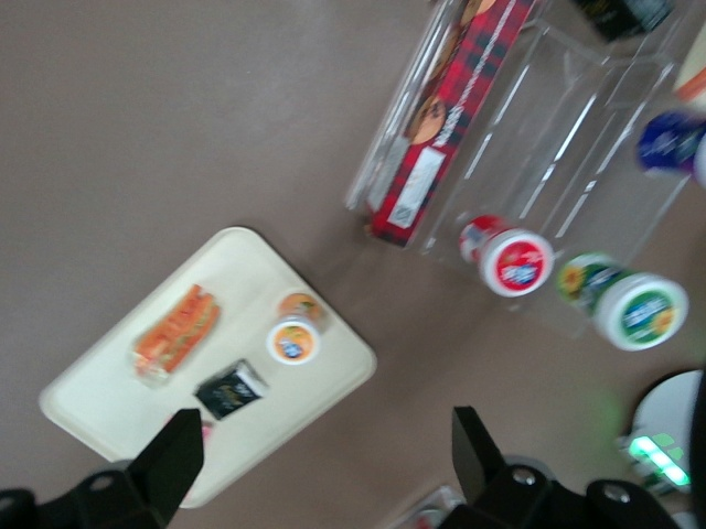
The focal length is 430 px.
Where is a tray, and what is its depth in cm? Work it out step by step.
Position in the image: (105, 391)
Edges: (138, 305), (271, 452)
Size in the image = √((271 - 138)² + (452 - 305)²) = 198 px
Real size ≈ 27.5 cm
Distance = focal length × real size / size in the image = 430 × 27.5 / 198 = 59.7 cm
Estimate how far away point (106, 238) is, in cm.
49.3
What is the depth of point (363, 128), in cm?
47.1
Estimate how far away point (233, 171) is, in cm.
47.7
